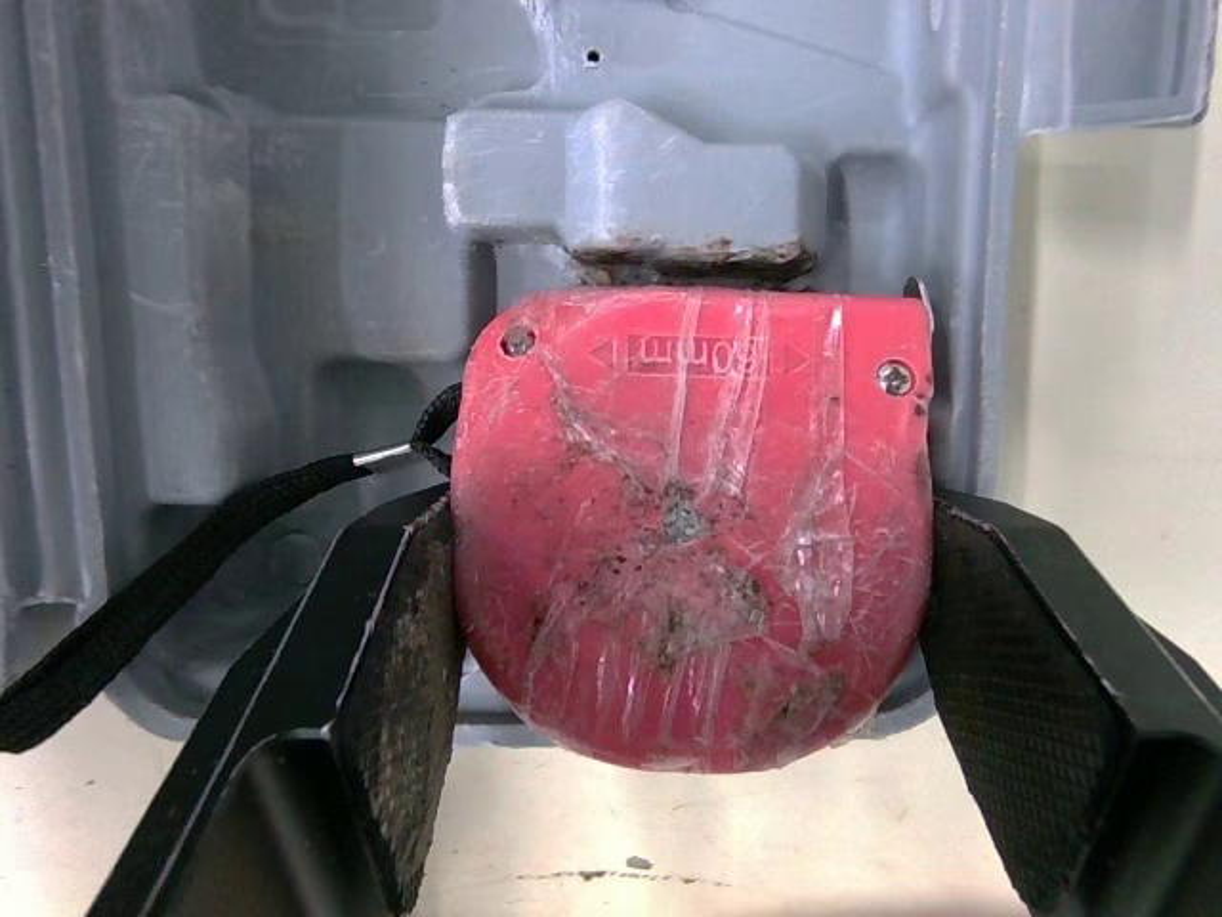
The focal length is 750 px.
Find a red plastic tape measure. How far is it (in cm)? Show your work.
Location: (694, 467)
Edges: (692, 289), (692, 770)
Apparent size = 770 - 289 = 481 px
Actual size ≈ 5.4 cm
Depth = focal length × actual size / apparent size = 750 × 5.4 / 481 = 8.4 cm
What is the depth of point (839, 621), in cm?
8.2
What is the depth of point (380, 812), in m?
0.06
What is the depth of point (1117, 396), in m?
0.12
